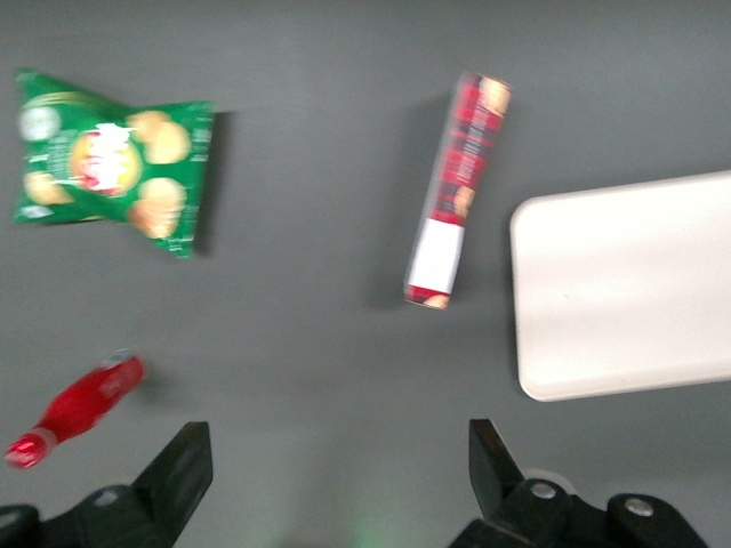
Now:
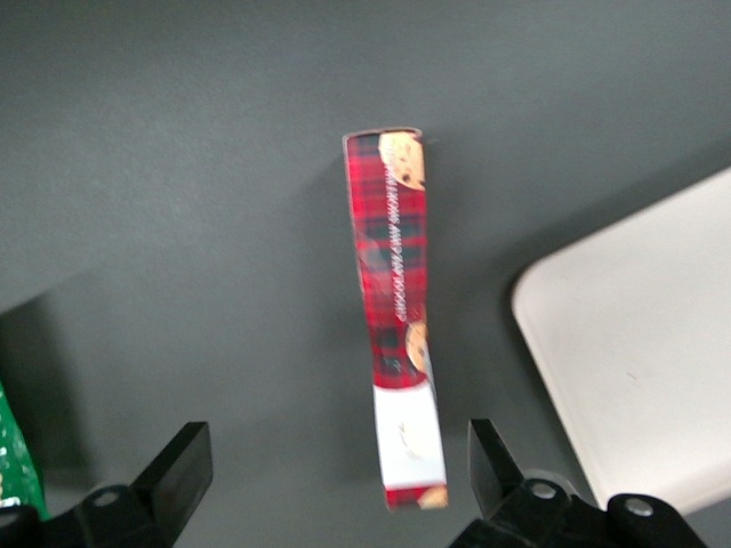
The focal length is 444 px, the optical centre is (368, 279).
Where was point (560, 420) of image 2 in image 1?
[514, 312]
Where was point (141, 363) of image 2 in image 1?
[270, 179]
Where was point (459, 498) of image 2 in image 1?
[434, 345]
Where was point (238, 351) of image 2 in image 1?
[334, 192]
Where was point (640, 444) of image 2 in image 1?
[558, 345]
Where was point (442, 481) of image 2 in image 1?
[445, 291]
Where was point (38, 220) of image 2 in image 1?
[247, 64]
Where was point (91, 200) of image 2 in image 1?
[285, 64]
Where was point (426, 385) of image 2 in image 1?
[460, 226]
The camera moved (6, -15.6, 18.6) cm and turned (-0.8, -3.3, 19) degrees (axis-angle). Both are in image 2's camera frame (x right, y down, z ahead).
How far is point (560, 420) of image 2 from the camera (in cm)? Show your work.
Match in image 1: (514, 312)
Lens distortion: small
Corrected for the turn = (514, 312) rotated by (0.8, 3.3, -19) degrees = (544, 252)
Parallax in y = 252 - 420 = -168 px
Pixels from centre = 252 - 279 = -27 px
Depth = (focal length * move down - pixels from centre * move ahead) / parallax = (444 * (-15.6) - (-27) * 18.6) / (-168) = (-6926.4 - (-502.2)) / (-168) = -6424.2 / (-168) = 38.2 cm
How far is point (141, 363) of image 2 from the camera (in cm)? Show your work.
Match in image 1: (270, 179)
Lens distortion: small
Corrected for the turn = (270, 179) rotated by (0.8, 3.3, -19) degrees = (268, 207)
Parallax in y = 207 - 363 = -156 px
Pixels from centre = 207 - 279 = -72 px
Depth = (focal length * move down - pixels from centre * move ahead) / parallax = (444 * (-15.6) - (-72) * 18.6) / (-156) = (-6926.4 - (-1339.2)) / (-156) = -5587.2 / (-156) = 35.8 cm
